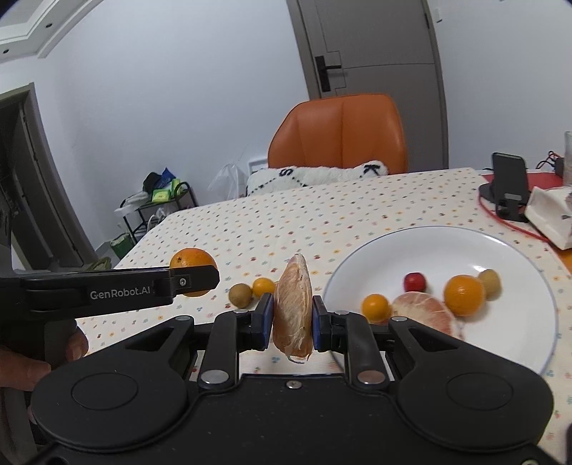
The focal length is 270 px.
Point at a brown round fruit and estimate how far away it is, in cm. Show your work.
Pixel: (240, 295)
Endpoints: (230, 287), (250, 302)
Apparent span = sqrt((250 - 230)**2 + (302 - 287)**2) = 25 px
True span ~ 2.7 cm
Depth = focal length * true span / apparent span = 270 * 2.7 / 25 = 29.2 cm
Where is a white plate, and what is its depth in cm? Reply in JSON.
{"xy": [429, 246], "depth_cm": 25.8}
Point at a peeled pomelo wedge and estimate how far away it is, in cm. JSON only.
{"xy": [294, 311], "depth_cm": 12.1}
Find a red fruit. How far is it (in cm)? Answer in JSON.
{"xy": [415, 282], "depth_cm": 22.3}
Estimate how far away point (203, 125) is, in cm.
167.5
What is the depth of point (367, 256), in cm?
26.0
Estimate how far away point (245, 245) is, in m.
0.40
